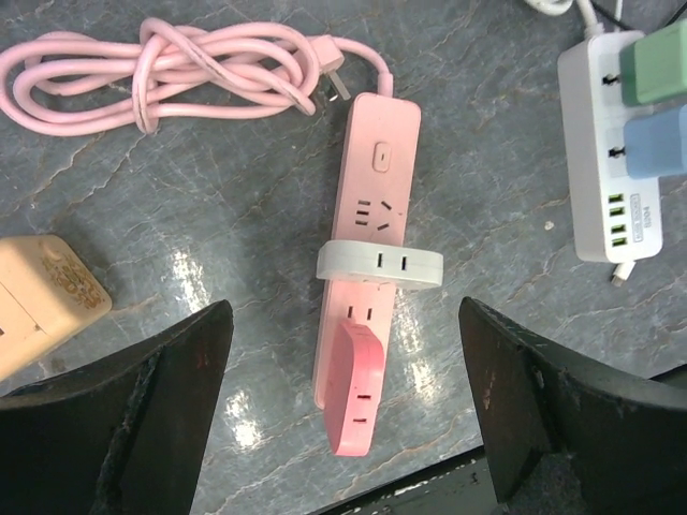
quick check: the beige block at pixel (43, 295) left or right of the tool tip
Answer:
Left, I think.
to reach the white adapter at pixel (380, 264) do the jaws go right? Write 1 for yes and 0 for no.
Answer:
1
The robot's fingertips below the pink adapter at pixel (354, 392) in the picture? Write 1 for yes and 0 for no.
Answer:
0.
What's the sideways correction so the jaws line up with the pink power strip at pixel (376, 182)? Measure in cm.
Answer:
It comes to 1.9 cm right.
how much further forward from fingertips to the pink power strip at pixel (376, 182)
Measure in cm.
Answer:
Approximately 12.3 cm.
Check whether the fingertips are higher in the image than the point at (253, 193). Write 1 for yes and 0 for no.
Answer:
0.
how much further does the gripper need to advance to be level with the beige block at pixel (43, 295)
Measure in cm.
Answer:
3.7 cm forward.
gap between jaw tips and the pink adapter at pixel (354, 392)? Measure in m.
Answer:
That's about 0.078 m.
